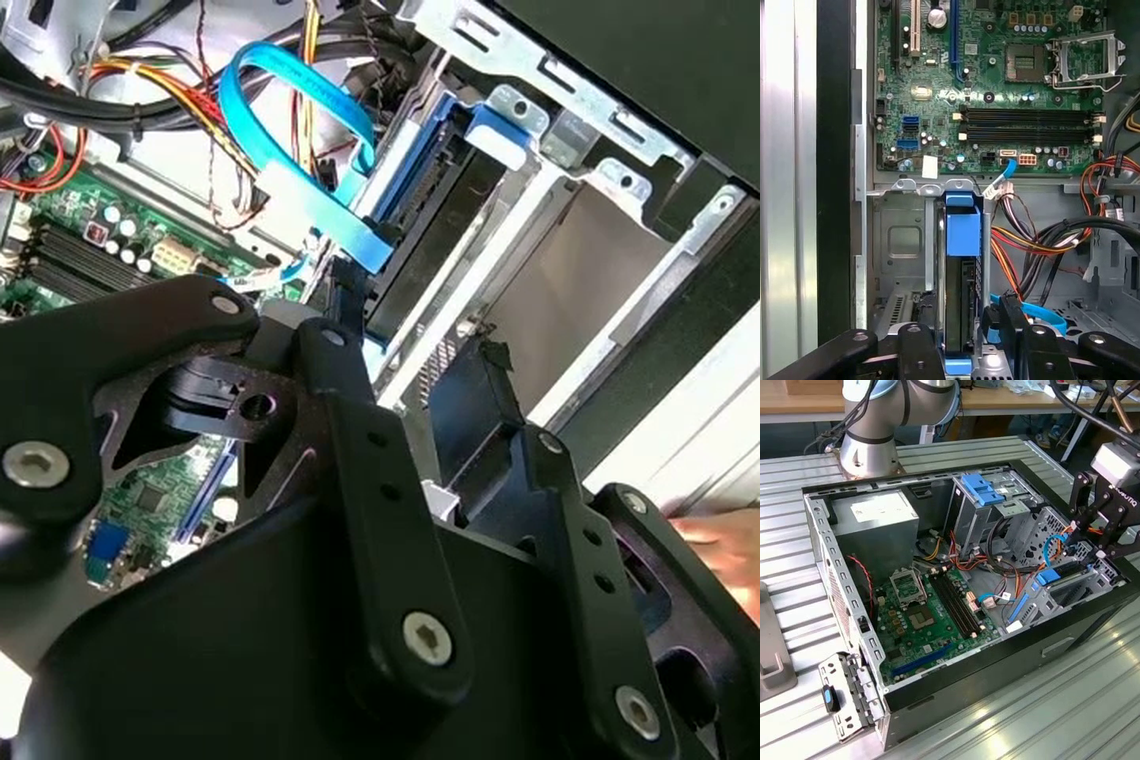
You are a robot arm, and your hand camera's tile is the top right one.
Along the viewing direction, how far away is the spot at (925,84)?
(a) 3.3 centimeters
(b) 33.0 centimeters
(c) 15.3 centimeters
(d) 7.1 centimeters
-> (b)
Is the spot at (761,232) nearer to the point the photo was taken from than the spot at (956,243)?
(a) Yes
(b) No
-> (b)
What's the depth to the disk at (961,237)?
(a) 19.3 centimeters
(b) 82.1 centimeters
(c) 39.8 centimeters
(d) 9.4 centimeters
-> (a)
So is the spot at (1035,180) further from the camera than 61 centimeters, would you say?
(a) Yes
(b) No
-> (b)
